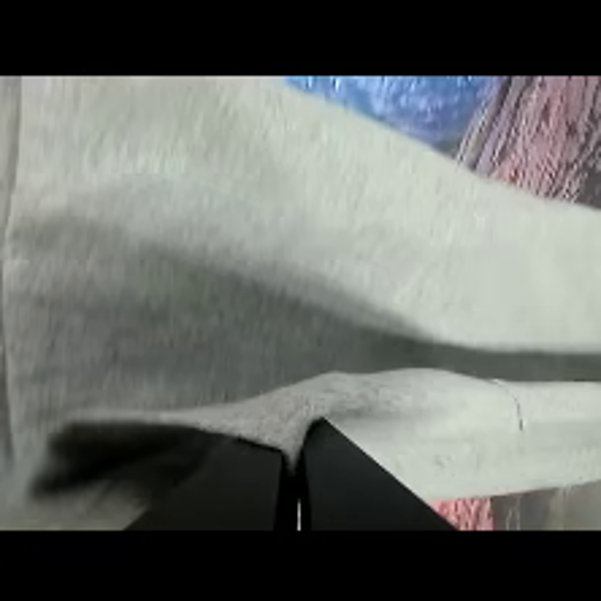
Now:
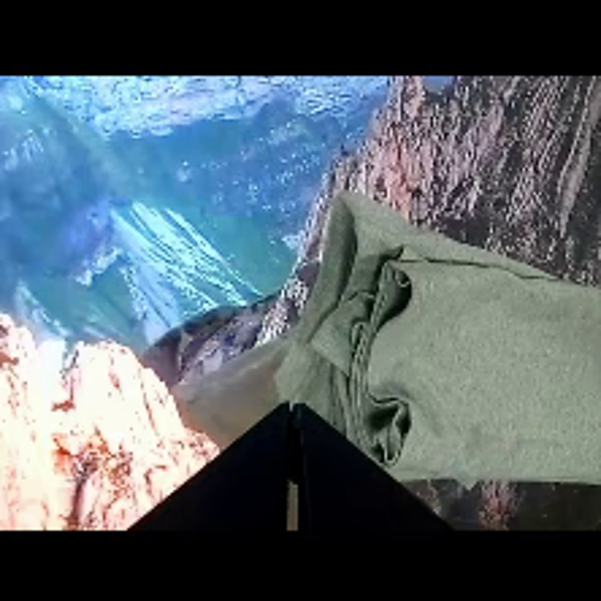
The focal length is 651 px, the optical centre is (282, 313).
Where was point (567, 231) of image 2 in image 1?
out of view
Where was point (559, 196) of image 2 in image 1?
out of view
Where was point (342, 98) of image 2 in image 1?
out of view
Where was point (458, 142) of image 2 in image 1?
out of view
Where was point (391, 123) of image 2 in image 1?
out of view
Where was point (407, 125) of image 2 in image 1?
out of view
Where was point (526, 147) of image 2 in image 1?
out of view
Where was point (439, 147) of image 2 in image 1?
out of view
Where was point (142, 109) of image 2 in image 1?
out of view
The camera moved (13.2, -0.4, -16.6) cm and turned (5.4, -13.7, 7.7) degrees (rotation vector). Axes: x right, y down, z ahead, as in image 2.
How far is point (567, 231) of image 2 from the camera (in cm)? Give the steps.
Same point in image 1: out of view, so can't triangulate
Estimated depth: about 57.5 cm
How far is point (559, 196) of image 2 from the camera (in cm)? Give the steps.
Same point in image 1: out of view, so can't triangulate
Estimated depth: about 56.5 cm
